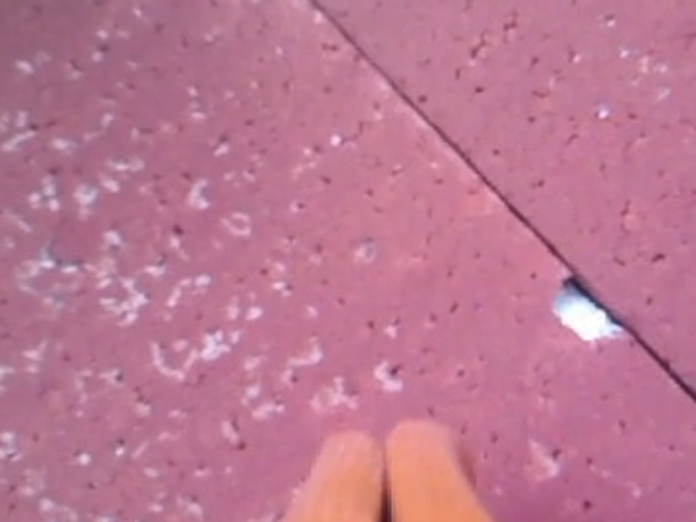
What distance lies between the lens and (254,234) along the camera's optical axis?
0.529 feet

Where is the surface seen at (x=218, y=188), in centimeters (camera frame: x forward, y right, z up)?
(16.1, -2.1, 1.2)

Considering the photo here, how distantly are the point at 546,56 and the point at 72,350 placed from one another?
3.63 inches

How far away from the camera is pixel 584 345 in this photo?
0.530ft

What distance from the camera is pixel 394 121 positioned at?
0.162 m

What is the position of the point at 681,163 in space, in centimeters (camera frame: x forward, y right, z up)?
(16.3, 5.6, 1.7)

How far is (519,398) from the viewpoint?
0.161m

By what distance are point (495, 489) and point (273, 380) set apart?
0.041 m

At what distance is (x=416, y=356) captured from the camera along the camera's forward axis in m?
0.161

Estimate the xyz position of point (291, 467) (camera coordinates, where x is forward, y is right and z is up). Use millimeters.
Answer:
(161, -9, -34)

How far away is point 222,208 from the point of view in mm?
161

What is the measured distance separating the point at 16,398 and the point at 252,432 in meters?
0.038

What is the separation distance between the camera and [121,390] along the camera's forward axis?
0.527ft

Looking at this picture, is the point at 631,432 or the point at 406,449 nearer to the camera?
the point at 406,449

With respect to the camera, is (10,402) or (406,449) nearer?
(406,449)

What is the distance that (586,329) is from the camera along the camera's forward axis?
162mm

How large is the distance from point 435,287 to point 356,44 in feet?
0.141

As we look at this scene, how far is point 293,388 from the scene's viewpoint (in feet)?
0.528

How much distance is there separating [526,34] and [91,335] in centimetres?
8.7

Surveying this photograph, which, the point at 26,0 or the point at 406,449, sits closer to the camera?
the point at 406,449

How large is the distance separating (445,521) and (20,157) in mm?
101
